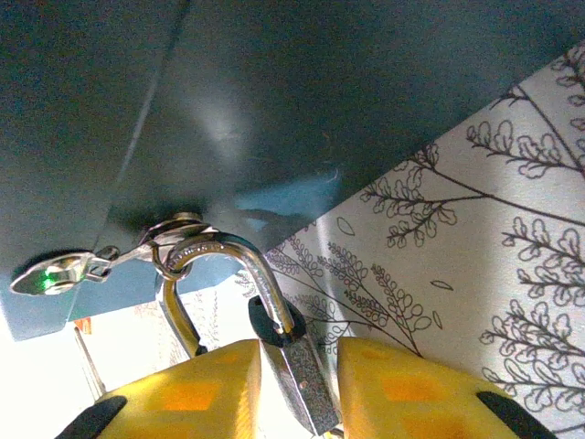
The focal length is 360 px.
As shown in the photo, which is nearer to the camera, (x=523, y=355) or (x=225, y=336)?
(x=523, y=355)

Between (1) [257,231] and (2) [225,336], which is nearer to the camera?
(1) [257,231]

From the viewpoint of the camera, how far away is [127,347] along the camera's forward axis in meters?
0.31

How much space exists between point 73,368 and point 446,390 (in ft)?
2.48

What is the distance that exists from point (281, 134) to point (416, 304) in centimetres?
4.9

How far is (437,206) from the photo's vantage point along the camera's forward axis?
2.96 inches

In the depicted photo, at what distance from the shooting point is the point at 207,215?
83 millimetres

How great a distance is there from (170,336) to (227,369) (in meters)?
0.16

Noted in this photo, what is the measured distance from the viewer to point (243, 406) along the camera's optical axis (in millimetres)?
62

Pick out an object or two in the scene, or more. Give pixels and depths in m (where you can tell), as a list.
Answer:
- padlock (274,315): 0.092 m
- blue swirl-painted tin (274,101): 0.053 m
- metal ring (161,266)

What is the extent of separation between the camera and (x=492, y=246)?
6.7cm

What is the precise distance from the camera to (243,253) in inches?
3.20

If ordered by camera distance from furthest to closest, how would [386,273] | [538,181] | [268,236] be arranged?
[268,236] > [386,273] > [538,181]

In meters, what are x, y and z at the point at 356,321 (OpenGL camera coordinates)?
(0.017, -0.028, -0.096)

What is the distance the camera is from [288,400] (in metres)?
0.10

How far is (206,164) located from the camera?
0.06 metres

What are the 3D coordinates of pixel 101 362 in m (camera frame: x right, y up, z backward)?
(-0.243, -0.179, -0.442)

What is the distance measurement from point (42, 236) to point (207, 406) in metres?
0.05
